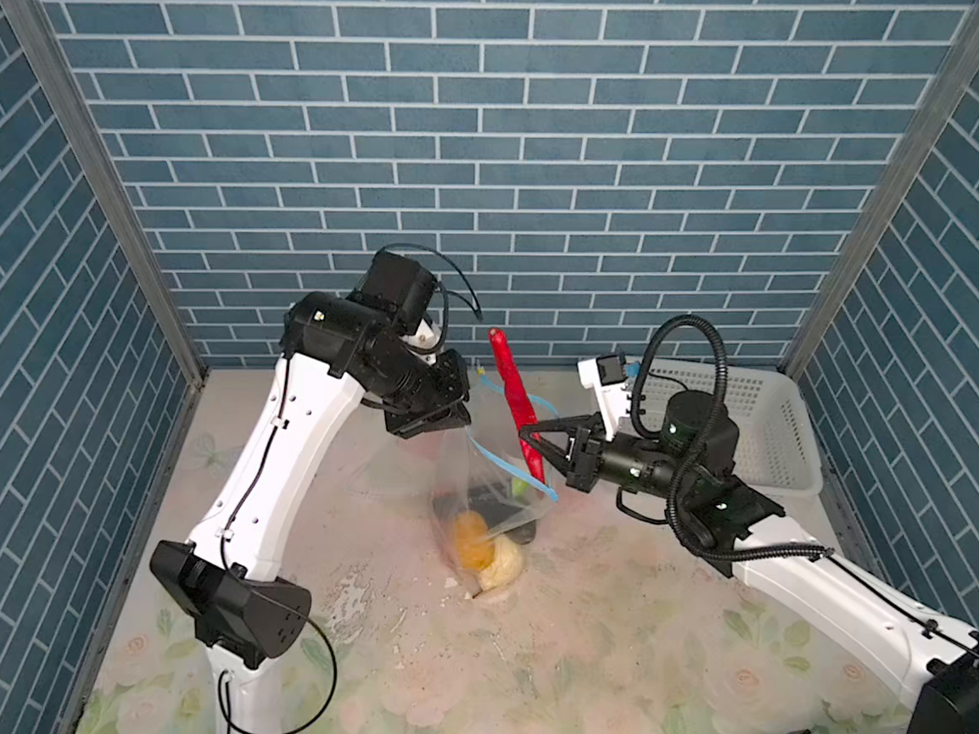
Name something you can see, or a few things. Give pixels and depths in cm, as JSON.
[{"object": "cream toy bun", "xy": [506, 563], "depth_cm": 90.2}, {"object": "yellow toy fruit", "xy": [472, 544], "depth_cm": 86.2}]
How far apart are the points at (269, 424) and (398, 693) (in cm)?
51.1
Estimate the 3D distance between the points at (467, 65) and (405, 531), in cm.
68.4
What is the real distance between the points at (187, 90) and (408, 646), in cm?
83.5
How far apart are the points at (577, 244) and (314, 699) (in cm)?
80.6
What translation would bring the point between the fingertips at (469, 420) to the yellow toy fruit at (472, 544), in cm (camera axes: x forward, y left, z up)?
10.7, -0.3, -17.0
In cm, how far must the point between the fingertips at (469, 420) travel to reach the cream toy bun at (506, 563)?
25.8
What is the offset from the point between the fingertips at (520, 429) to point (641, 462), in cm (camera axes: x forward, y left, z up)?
-6.6, -12.4, -3.5
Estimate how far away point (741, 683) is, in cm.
86.0
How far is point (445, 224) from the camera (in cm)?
102.1
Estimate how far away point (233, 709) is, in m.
0.578
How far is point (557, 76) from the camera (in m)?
0.848
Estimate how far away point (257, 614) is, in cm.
47.8
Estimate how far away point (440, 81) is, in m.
0.853
